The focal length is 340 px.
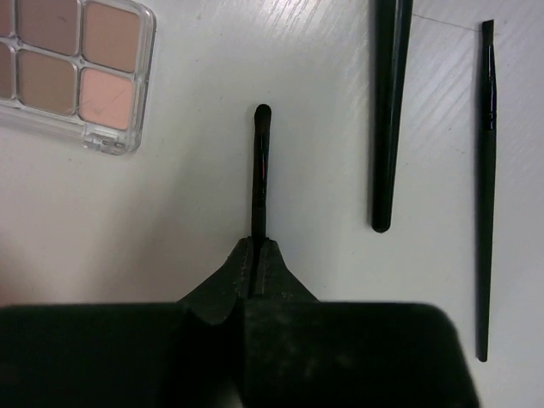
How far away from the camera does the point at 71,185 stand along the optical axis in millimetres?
140

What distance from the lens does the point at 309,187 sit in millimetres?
140

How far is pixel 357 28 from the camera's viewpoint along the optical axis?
4.59 inches

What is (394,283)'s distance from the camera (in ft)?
0.522

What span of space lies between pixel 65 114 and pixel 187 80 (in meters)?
0.048

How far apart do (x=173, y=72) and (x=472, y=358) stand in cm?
20.3

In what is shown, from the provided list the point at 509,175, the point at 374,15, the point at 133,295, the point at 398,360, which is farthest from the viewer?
the point at 133,295

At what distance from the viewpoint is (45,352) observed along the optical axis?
0.104 feet

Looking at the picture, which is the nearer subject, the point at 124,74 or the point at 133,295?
the point at 124,74

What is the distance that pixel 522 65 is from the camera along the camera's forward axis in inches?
4.78

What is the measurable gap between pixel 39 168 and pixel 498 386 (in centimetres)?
25.8

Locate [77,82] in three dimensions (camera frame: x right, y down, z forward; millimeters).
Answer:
(-70, -44, 122)

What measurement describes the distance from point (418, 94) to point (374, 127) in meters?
0.020

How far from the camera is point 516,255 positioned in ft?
0.503

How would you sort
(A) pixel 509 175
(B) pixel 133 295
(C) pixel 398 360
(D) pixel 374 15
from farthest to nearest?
(B) pixel 133 295
(A) pixel 509 175
(D) pixel 374 15
(C) pixel 398 360

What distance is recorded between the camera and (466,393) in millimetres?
30

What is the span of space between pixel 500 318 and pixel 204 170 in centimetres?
16.3

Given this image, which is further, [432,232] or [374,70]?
[432,232]

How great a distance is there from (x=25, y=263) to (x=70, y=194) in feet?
0.147

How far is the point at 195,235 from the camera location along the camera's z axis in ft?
0.490

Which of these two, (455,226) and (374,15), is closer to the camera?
(374,15)

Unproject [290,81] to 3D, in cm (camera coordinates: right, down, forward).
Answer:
(0.7, -4.5, 12.4)

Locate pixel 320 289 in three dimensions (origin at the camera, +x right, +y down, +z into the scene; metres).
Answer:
(0.023, 0.041, 0.161)
